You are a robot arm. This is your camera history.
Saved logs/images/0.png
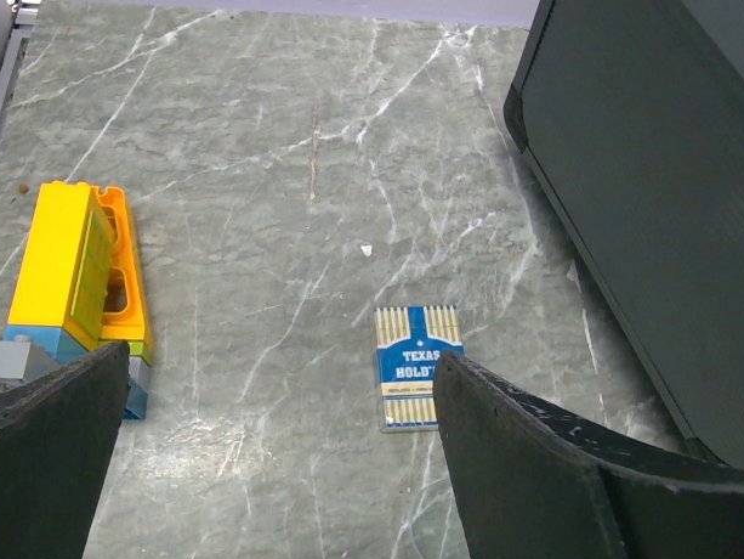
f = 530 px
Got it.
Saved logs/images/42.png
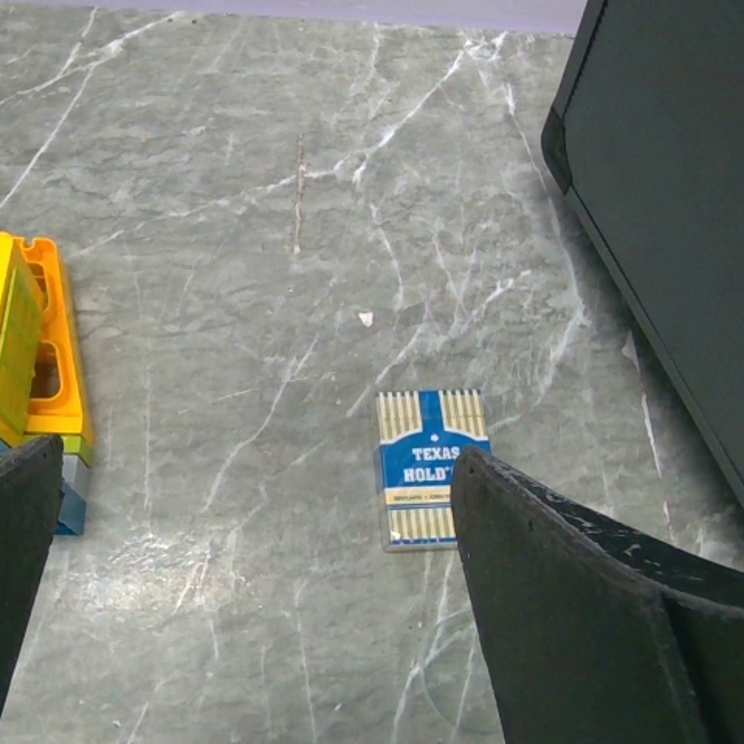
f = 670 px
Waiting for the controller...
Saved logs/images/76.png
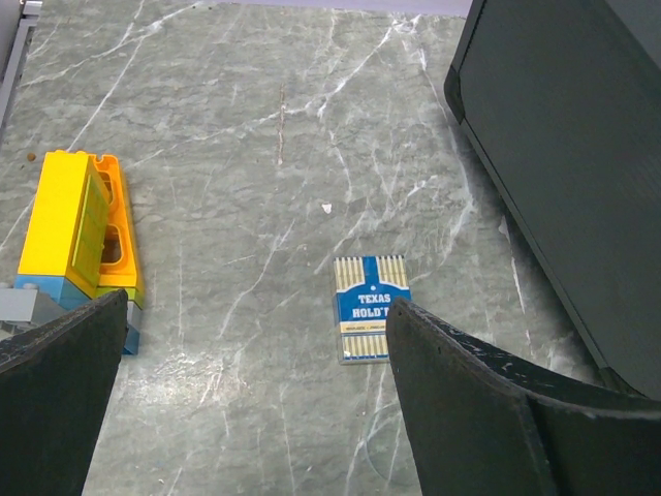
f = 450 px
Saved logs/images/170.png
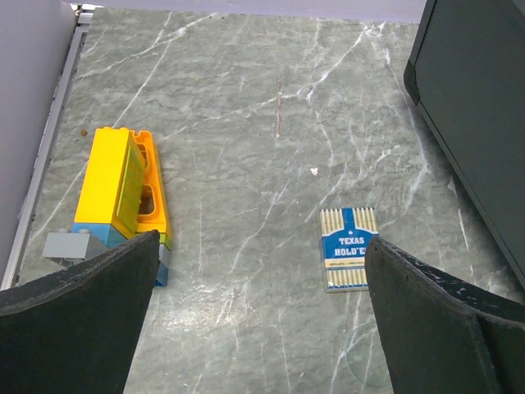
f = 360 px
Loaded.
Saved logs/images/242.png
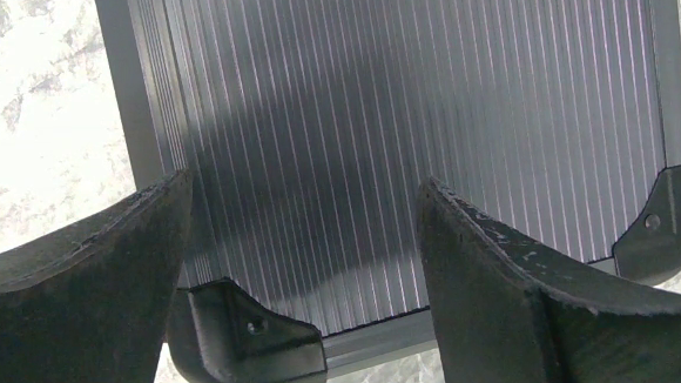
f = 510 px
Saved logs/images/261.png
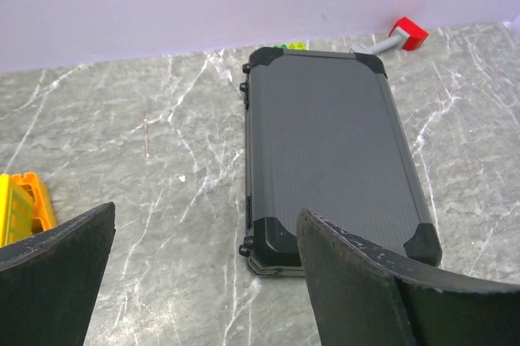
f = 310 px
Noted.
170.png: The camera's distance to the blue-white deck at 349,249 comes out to 0.39 m.
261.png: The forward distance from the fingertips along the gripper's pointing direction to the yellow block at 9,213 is 0.10 m.
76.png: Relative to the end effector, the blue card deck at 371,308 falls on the right.
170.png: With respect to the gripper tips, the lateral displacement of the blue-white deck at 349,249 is 0.09 m to the right.
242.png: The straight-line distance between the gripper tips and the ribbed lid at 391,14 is 0.06 m.
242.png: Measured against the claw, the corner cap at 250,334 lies left.
